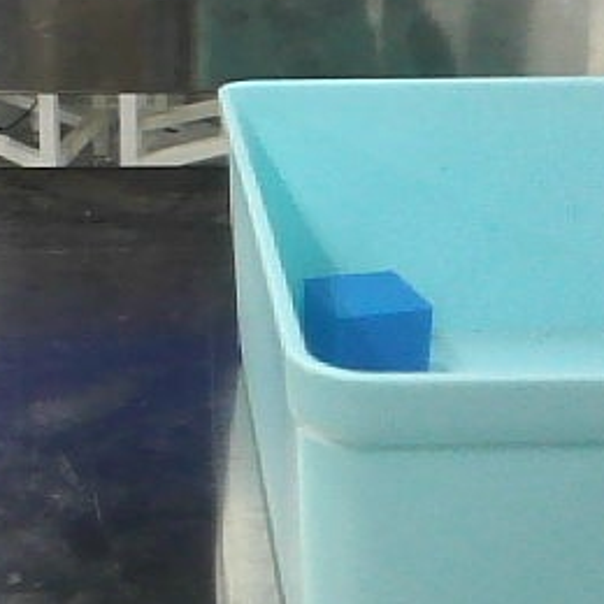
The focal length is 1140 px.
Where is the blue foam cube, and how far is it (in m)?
(379, 319), 0.382 m
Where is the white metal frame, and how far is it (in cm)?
(42, 128), 288.5 cm
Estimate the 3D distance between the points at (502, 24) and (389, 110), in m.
0.259
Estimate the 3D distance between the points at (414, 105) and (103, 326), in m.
0.328
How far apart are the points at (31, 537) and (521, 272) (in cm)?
21.8
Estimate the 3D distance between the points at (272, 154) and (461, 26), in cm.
26.7
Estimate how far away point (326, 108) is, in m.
0.417
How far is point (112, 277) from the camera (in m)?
0.693
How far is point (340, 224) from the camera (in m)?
0.430
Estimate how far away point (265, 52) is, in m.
0.641
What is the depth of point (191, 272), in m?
0.694
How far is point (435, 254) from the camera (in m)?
0.433
